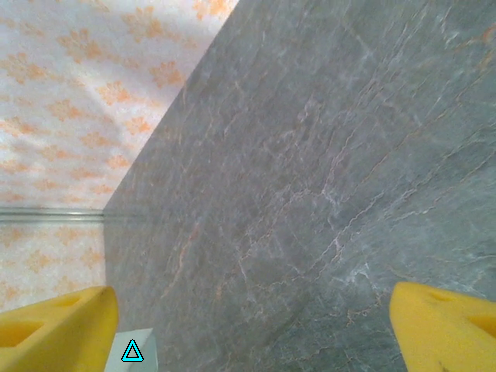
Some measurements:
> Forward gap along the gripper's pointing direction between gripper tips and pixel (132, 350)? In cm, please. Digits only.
9.1
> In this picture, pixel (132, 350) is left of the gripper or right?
left
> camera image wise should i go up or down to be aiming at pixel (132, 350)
down
